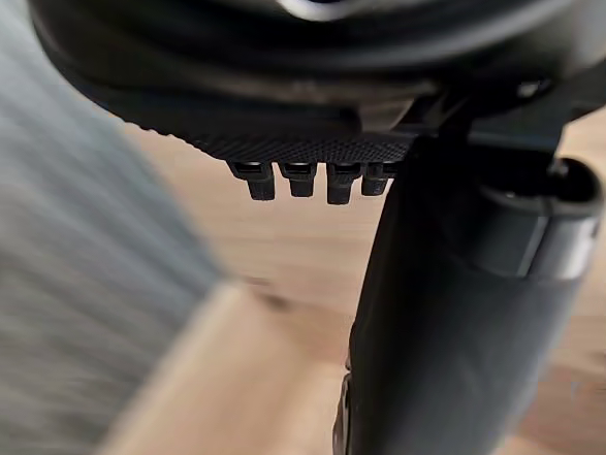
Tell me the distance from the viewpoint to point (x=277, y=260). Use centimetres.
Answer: The depth is 53.1 centimetres.
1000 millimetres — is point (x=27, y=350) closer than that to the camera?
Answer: Yes
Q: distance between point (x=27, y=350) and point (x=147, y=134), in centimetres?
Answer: I get 40.7 centimetres.
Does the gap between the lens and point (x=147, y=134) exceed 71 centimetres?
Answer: No
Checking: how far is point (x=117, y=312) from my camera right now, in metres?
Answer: About 0.604 metres.
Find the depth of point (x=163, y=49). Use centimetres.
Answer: 4.7 centimetres or so.
